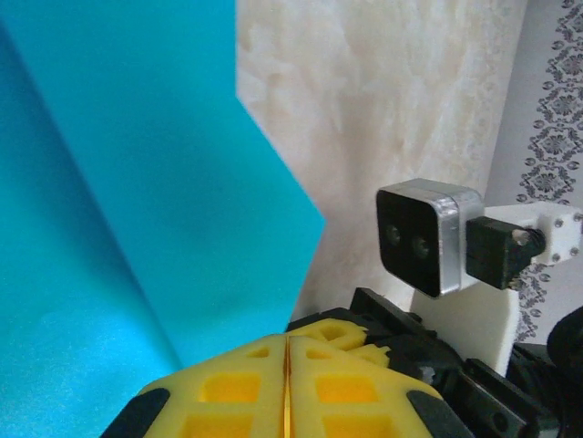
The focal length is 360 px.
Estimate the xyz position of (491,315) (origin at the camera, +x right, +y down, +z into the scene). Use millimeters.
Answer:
(81, 37, 139)

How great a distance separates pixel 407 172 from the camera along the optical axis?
260 millimetres

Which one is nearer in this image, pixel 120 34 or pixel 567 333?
pixel 120 34

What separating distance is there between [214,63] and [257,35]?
2.4 cm

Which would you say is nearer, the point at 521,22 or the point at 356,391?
the point at 356,391

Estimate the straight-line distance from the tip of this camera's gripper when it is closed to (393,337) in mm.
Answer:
71

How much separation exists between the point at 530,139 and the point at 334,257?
0.542 m

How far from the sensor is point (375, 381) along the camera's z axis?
0.067m

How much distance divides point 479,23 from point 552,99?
0.318m

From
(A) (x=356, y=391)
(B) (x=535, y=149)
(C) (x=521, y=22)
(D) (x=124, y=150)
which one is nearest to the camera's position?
(A) (x=356, y=391)

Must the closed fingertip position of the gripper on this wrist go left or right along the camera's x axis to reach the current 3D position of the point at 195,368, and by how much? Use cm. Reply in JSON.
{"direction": "left", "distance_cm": 1.9}

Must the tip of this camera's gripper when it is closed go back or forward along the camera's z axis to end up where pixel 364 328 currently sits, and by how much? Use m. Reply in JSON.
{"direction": "forward", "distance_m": 0.064}

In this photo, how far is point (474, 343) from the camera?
0.147m

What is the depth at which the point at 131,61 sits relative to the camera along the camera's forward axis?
8.9 centimetres

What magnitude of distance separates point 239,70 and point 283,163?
41 millimetres

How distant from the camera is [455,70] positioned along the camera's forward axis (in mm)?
304

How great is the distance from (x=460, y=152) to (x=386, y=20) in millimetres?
225

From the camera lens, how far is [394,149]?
23.4 cm

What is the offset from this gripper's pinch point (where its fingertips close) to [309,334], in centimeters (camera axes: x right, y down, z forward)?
(0.9, 1.3, 5.7)

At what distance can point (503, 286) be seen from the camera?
12.5cm

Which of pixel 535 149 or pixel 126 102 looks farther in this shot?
pixel 535 149

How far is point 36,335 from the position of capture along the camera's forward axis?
0.276 ft

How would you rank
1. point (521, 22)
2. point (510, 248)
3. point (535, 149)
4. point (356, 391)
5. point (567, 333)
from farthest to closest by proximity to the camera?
point (535, 149)
point (521, 22)
point (567, 333)
point (510, 248)
point (356, 391)

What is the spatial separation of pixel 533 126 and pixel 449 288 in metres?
0.570

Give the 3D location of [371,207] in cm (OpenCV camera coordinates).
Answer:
(5.3, -0.9, 22.3)

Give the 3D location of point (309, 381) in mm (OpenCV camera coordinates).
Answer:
(4, 30, 66)

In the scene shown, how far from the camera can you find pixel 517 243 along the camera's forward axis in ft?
0.398
